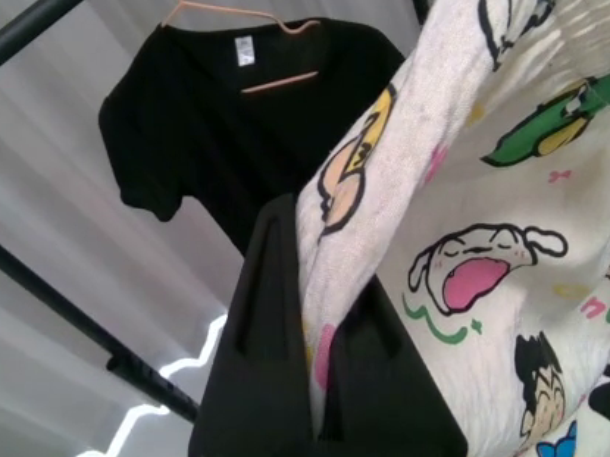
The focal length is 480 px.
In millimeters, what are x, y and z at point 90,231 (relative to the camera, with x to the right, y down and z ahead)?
(-455, 7, 974)

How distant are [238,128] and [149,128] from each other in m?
0.134

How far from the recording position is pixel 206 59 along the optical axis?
59.3cm

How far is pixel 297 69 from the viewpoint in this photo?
601 millimetres

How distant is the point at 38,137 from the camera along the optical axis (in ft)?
2.726

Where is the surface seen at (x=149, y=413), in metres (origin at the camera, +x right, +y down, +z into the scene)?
(-0.493, 0.588, 1.470)

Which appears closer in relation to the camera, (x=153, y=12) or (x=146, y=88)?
(x=146, y=88)

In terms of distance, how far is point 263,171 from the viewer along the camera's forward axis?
706 mm

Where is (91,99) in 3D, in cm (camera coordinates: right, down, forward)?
(-40.4, -24.5, 86.9)

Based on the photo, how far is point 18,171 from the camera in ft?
2.722

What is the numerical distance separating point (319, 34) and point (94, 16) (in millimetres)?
472

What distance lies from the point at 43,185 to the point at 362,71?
643mm

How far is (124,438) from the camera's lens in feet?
4.747

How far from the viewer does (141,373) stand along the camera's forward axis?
677 mm

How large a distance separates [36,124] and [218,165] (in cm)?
38.5

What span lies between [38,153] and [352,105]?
593mm

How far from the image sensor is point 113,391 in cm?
138.1

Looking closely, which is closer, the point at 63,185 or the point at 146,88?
the point at 146,88

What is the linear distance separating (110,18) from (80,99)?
15.7cm

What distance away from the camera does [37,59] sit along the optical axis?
77.0cm
